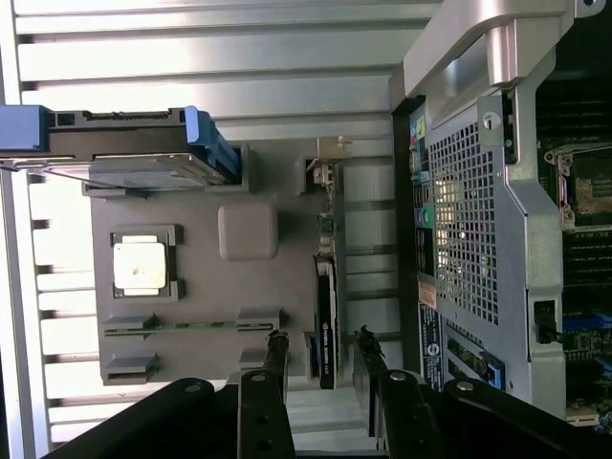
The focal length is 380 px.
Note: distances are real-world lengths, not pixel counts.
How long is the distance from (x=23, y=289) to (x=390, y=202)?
0.333 meters

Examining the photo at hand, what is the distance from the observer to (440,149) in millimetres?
259

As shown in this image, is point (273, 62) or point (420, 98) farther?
point (273, 62)

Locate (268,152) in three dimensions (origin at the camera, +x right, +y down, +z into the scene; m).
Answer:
(-0.032, -0.070, 0.325)

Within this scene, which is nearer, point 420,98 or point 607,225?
point 420,98

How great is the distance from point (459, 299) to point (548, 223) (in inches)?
3.52

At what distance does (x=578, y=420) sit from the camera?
316 mm

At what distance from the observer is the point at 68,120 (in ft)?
0.570

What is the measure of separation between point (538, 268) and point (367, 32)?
0.837 ft

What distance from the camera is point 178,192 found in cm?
32.0

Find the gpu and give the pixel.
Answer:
(325, 287)

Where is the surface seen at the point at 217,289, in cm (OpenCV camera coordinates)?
(-7.6, 4.8, 32.7)

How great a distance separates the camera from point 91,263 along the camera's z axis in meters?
0.329

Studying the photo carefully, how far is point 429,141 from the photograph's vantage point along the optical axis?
0.277m

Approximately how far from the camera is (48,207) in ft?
1.076

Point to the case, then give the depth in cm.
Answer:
(468, 239), 22.6 cm

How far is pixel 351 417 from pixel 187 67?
13.56 inches

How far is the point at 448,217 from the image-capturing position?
0.824 feet
